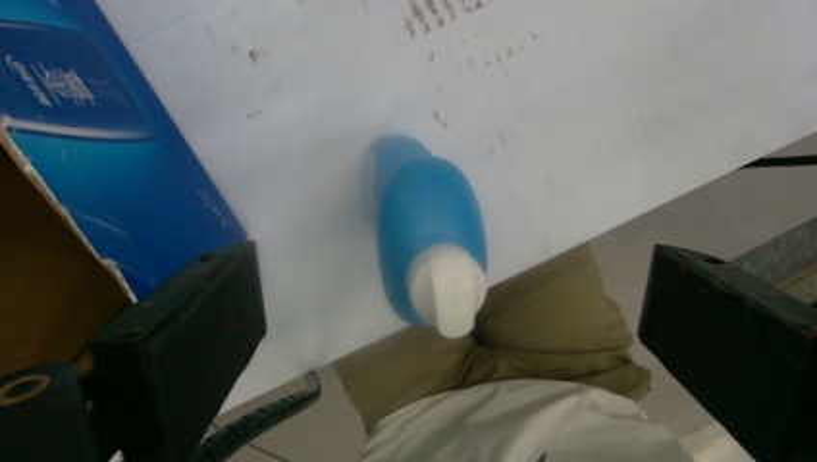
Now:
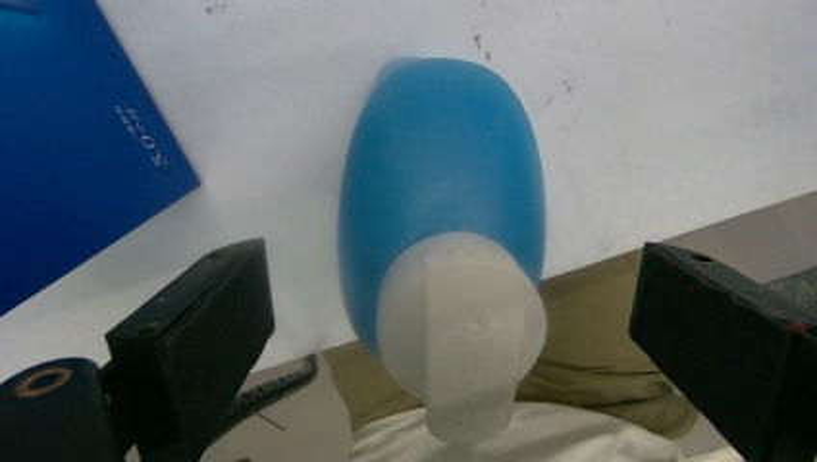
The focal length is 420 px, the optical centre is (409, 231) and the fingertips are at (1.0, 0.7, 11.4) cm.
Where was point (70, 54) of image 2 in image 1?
[171, 159]
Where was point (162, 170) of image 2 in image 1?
[227, 230]
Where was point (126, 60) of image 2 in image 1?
[192, 155]
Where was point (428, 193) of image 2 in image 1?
[424, 221]
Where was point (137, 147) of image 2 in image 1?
[212, 216]
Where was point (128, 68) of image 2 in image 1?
[195, 161]
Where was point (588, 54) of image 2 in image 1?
[514, 116]
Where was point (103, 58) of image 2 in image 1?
[183, 157]
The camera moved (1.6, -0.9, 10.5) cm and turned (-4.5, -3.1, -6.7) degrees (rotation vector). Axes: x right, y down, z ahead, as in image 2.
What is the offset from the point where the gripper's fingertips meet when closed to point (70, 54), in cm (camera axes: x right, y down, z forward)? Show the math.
Same point in image 1: (171, 159)
Lens distortion: small
Without the rotation = (171, 159) rotated by (4.5, 3.1, 6.7) degrees = (208, 101)
Shift in x = 208 - 70 = 138 px
Pixels from centre = 208 - 409 = -201 px
Depth = (focal length · move right - pixels from centre · move ahead) / shift = (420 · 1.6 - (-201) · 10.5) / 138 = (672 - (-2110.5)) / 138 = 2782.5 / 138 = 20.2 cm
Right of the camera ≈ -16.5 cm
Down from the camera ≈ -8.6 cm
Offset = (right, down, depth) - fingertips = (-16.5, -8.6, 20.2) - (1.0, 0.7, 11.4) = (-17.5, -9.3, 8.8) cm
Would closing now pinch that exact spot? no
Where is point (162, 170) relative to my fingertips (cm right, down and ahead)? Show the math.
Same point in image 1: (227, 230)
Lens distortion: small
Without the rotation = (227, 230) rotated by (4.5, 3.1, 6.7) degrees = (256, 178)
Shift in x = 256 - 162 = 94 px
Pixels from centre = 256 - 409 = -153 px
Depth = (focal length · move right - pixels from centre · move ahead) / shift = (420 · 1.6 - (-153) · 10.5) / 94 = (672 - (-1606.5)) / 94 = 2278.5 / 94 = 24.2 cm
Right of the camera = (x - centre x) · depth / focal length = (162 - 409) · 24.2 / 420 = -14.2 cm
Down from the camera = (y - centre y) · depth / focal length = (170 - 231) · 24.2 / 420 = -3.5 cm
Offset = (right, down, depth) - fingertips = (-14.2, -3.5, 24.2) - (1.0, 0.7, 11.4) = (-15.2, -4.2, 12.8) cm
Would closing now pinch that exact spot? no
